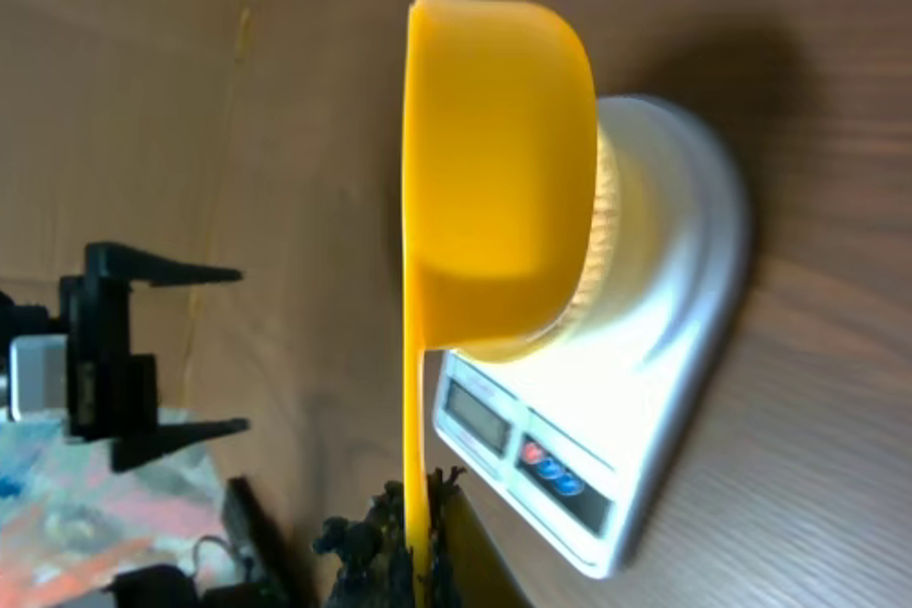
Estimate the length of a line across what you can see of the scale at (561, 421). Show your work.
Actual size ~ 21.7 cm
Edges: (515, 507), (683, 111)
Size in pixels = sqrt((683 - 515)**2 + (507 - 111)**2) = 430 px
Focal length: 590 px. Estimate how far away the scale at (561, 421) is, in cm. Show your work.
Depth = focal length * actual size / size in pixels = 590 * 21.7 / 430 = 29.8 cm
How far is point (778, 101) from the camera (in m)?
0.241
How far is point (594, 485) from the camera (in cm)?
28.2
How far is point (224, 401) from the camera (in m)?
0.836
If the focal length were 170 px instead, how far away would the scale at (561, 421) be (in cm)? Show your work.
Depth = focal length * actual size / size in pixels = 170 * 21.7 / 430 = 8.6 cm
